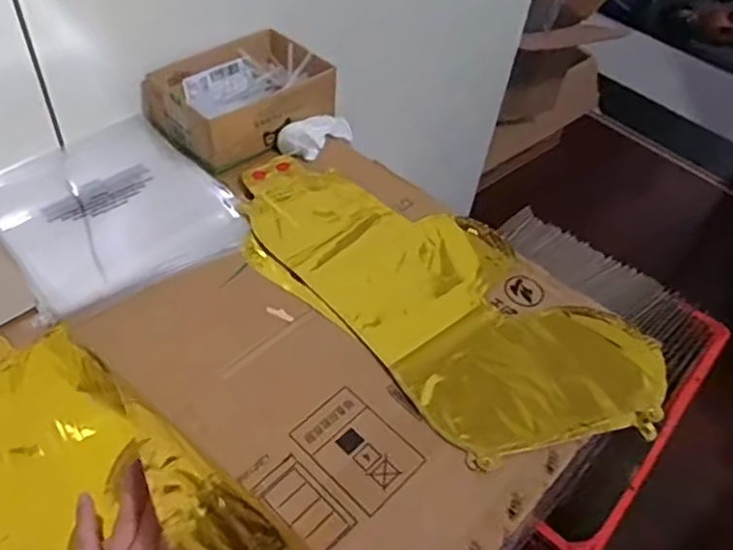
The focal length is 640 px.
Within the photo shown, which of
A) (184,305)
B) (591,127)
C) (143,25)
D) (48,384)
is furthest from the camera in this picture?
(591,127)

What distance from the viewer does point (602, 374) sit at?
1.905ft

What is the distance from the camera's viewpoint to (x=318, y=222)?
674 millimetres

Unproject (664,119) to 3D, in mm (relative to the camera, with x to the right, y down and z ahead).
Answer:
(1059, -556, 2331)

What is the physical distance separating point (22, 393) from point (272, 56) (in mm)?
504

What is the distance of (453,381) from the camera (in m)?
0.56

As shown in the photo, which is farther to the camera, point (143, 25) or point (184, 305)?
point (143, 25)

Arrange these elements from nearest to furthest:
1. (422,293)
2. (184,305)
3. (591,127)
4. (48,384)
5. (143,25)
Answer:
(48,384) < (184,305) < (422,293) < (143,25) < (591,127)

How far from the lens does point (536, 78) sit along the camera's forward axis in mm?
1680

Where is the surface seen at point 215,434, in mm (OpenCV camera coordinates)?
(-117, 124, 490)

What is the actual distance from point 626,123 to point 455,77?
45.48 inches

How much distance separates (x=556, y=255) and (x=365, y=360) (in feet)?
1.99

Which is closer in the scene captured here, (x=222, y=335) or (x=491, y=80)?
(x=222, y=335)

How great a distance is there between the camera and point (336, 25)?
1.50m

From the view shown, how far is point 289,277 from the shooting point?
0.61 metres

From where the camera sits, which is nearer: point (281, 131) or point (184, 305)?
point (184, 305)

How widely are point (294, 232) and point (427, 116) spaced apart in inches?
39.81

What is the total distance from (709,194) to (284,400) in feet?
6.39

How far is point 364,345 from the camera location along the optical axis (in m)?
0.57

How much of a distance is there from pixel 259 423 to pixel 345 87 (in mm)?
1240

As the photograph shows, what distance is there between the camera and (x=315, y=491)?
1.570 ft

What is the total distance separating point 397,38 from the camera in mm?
1468

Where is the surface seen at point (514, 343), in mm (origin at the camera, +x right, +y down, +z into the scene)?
(132, 61, 580)
